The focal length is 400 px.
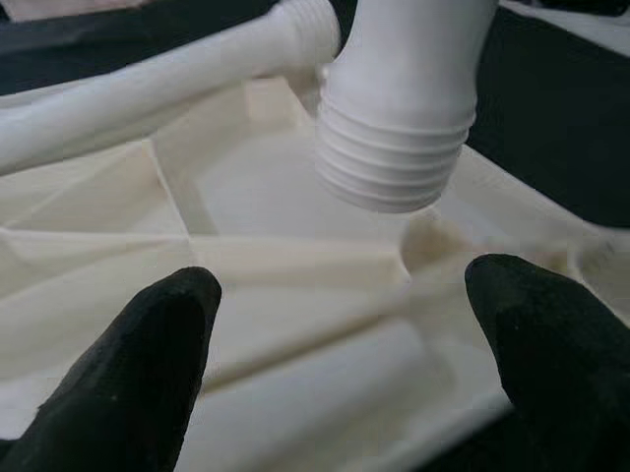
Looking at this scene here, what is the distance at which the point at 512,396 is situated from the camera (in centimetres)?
7.9

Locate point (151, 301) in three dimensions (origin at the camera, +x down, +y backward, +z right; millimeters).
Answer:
(12, -74, -31)

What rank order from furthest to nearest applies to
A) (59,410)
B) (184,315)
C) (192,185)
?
1. (192,185)
2. (184,315)
3. (59,410)

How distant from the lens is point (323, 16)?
309 millimetres

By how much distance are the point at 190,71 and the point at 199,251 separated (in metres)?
0.171

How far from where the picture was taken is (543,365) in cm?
6.8

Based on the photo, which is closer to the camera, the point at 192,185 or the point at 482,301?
the point at 482,301

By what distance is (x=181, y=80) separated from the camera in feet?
0.925

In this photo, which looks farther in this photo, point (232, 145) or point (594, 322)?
point (232, 145)

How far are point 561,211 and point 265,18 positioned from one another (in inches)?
9.74

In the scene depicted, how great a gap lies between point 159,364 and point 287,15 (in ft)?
0.989

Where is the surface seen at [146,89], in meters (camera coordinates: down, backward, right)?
(-0.099, -0.275, -0.118)

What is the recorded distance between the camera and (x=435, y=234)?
18.1 centimetres

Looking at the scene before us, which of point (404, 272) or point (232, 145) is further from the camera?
point (232, 145)

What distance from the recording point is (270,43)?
0.983 ft

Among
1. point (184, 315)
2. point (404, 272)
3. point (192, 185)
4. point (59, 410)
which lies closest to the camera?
point (59, 410)

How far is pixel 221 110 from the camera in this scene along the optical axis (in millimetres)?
273

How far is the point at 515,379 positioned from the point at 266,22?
30.4 cm

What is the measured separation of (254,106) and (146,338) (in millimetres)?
241

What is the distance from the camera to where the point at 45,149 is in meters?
0.243

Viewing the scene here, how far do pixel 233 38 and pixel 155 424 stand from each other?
297mm

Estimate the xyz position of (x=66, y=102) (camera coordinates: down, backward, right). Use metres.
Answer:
(-0.084, -0.256, -0.160)

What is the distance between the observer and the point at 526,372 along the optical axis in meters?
0.073
